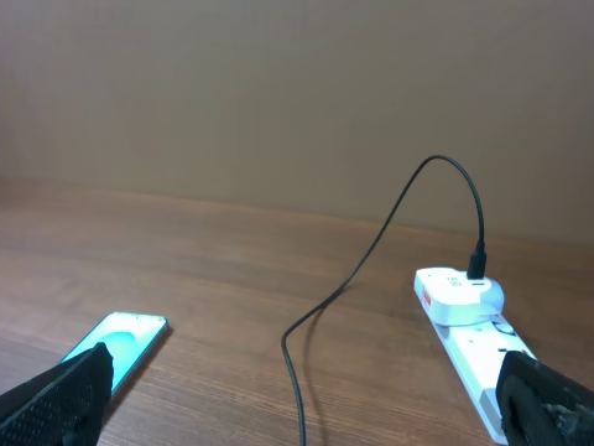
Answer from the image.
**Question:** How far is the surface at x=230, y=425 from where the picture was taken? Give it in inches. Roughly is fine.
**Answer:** approx. 12 inches

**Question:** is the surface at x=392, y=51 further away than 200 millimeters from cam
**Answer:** yes

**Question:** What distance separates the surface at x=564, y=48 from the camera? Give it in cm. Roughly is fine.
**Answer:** approx. 46 centimeters

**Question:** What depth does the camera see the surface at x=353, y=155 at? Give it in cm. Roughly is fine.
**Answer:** approx. 60 centimeters

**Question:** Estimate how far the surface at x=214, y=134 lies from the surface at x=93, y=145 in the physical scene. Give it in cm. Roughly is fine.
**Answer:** approx. 26 centimeters

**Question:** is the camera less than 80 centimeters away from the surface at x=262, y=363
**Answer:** yes

